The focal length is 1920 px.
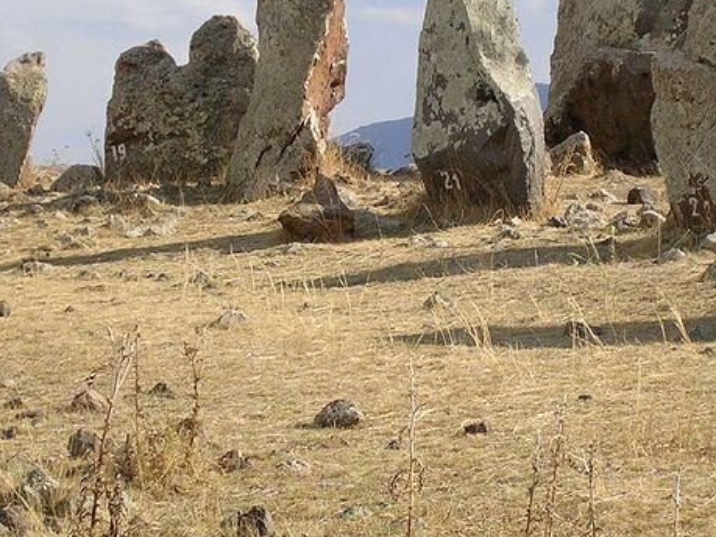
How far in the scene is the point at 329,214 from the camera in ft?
49.0

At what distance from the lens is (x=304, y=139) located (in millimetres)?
18109

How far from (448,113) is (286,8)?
3.40 m

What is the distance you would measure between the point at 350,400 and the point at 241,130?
1002 cm

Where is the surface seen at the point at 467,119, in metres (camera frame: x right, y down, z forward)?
(0.87, -1.18, 15.26)

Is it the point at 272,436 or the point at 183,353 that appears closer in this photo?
the point at 272,436

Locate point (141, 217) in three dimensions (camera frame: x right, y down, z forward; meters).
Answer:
(-1.86, -0.43, 16.66)

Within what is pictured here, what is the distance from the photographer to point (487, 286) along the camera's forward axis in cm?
1206

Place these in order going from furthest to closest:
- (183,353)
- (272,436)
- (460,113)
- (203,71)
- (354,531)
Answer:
1. (203,71)
2. (460,113)
3. (183,353)
4. (272,436)
5. (354,531)

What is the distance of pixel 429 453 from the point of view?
7759mm

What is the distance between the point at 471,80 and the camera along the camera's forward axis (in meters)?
15.3

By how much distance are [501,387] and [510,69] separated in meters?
6.93

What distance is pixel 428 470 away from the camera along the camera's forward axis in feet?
24.5

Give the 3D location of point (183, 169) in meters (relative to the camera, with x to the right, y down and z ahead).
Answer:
(-1.73, -0.98, 19.17)

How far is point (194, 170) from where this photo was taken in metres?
19.1

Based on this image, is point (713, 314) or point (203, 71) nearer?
point (713, 314)

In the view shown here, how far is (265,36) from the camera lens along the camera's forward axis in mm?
18344

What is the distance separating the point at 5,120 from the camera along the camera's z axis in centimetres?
2056

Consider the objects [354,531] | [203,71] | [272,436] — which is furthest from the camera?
[203,71]

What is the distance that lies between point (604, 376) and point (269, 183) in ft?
29.8

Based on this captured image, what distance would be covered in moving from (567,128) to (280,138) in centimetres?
316

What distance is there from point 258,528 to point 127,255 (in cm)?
834

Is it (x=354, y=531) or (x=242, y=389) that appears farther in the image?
(x=242, y=389)
